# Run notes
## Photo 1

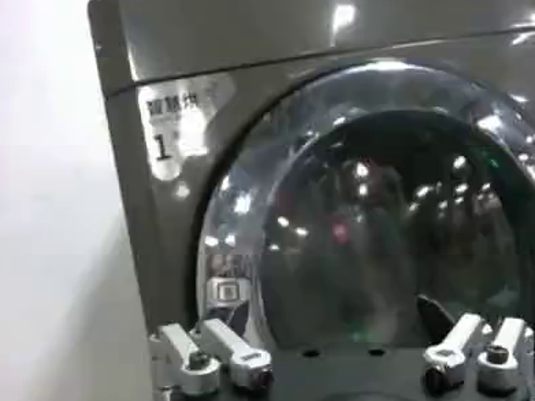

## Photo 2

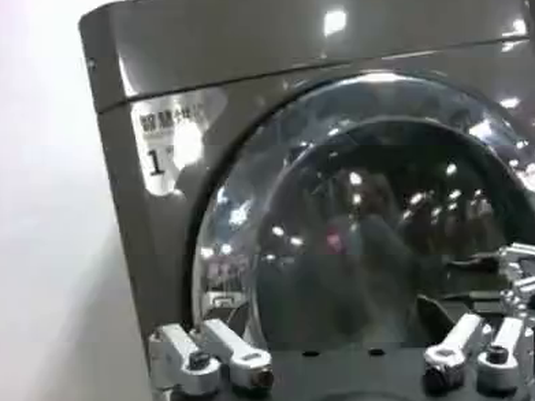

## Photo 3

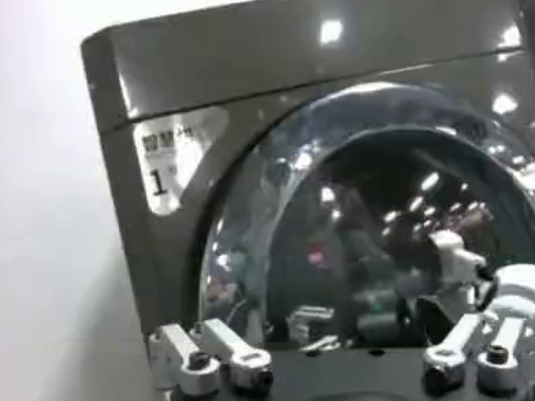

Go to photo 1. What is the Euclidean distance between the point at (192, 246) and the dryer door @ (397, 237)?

Just about 10.7 inches.

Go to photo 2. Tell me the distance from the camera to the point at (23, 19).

Close to 54.7 inches.

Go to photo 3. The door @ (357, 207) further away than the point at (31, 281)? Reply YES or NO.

NO

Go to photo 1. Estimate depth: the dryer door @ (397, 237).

Around 23.9 inches.

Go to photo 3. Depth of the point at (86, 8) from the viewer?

It's roughly 56.9 inches from the lens.

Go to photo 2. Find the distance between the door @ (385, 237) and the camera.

Around 24.0 inches.

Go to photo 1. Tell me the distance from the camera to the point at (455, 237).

24.0 inches, roughly.

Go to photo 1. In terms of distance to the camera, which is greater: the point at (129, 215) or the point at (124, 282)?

The point at (124, 282) is farther.

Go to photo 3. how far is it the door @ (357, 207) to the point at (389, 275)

Approximately 3.9 inches.

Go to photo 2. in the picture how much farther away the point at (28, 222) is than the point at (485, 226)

Depth difference is 27.6 inches.

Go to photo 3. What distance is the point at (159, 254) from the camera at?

About 22.6 inches from the camera.

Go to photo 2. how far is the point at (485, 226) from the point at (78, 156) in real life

Around 44.6 inches, point to point.

